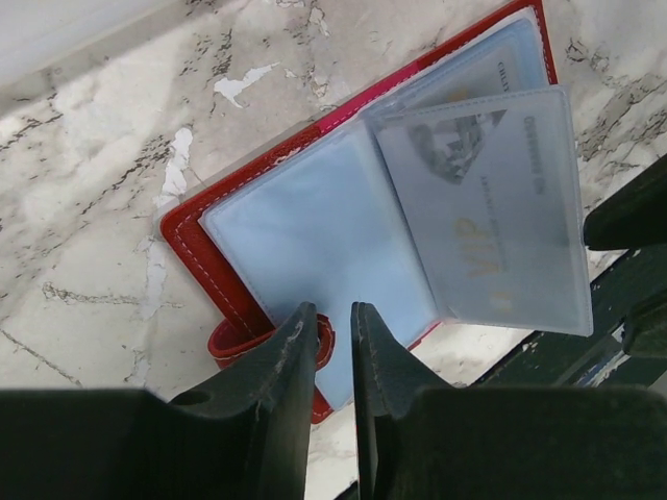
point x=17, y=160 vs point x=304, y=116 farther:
Point x=304, y=116.
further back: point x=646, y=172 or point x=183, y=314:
Point x=183, y=314.
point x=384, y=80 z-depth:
153 millimetres.
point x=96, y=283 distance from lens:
137 millimetres.
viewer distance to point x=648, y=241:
129 millimetres.
